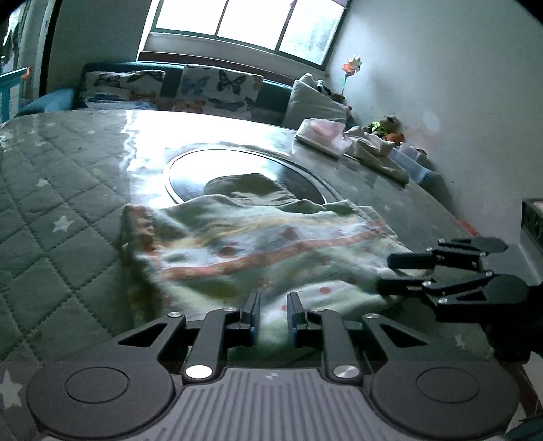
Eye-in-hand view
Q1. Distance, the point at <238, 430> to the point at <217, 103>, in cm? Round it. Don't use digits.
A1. One hundred ninety centimetres

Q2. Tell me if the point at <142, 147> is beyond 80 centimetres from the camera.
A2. Nope

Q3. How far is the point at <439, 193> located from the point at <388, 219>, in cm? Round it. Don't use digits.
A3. One hundred sixty-two centimetres

